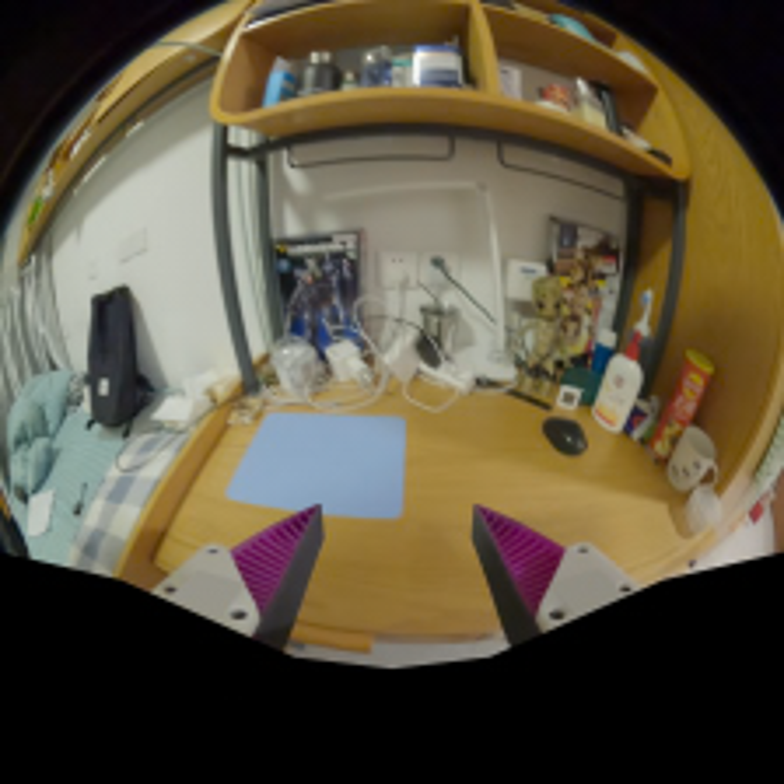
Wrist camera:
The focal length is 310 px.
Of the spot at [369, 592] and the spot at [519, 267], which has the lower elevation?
the spot at [369, 592]
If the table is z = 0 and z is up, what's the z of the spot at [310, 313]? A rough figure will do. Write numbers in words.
one hundred thirty-one millimetres
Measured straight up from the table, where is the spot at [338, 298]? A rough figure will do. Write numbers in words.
one hundred sixty-three millimetres
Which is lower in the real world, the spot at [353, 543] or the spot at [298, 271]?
the spot at [353, 543]
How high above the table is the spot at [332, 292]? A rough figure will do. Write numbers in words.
one hundred seventy-eight millimetres
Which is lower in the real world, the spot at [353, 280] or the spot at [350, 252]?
the spot at [353, 280]
